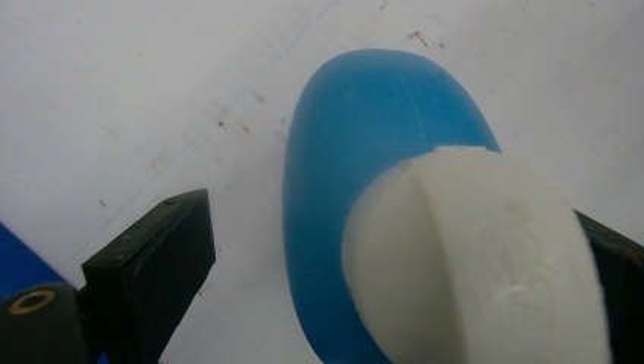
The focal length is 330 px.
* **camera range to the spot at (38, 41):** 22 centimeters.
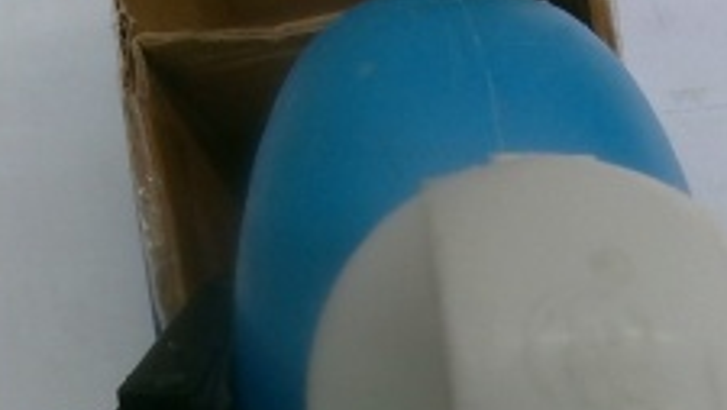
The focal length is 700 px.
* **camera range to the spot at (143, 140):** 14 centimeters.
